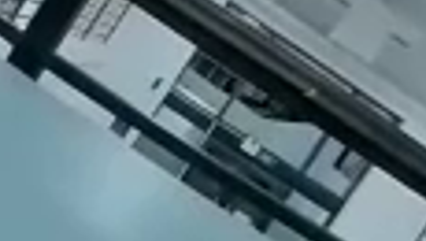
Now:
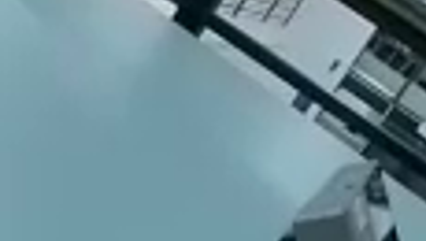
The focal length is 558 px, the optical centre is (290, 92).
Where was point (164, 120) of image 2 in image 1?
[27, 207]
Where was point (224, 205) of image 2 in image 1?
out of view
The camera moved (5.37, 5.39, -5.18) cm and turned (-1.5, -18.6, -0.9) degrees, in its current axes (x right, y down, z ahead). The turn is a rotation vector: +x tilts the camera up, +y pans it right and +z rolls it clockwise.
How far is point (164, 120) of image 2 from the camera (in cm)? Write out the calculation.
Match in image 1: (27, 207)
Lens distortion: too large to triangulate
Depth ≈ 53.7 cm
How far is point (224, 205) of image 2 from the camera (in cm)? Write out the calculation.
Match in image 1: out of view, so can't triangulate
Depth ≈ 44.7 cm
